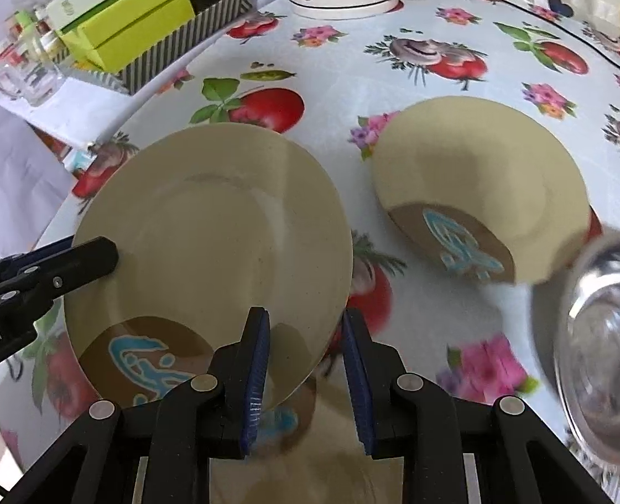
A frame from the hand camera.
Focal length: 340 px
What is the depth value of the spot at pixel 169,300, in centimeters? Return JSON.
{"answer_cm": 15.0}

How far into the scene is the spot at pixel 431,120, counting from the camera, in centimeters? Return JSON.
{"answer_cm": 21.6}

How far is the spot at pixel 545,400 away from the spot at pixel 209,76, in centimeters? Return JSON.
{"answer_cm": 38.6}

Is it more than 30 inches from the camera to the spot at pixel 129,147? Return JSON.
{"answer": false}

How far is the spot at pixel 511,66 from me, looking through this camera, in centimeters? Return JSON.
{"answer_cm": 25.9}

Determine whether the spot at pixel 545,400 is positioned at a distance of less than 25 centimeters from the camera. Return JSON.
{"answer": true}

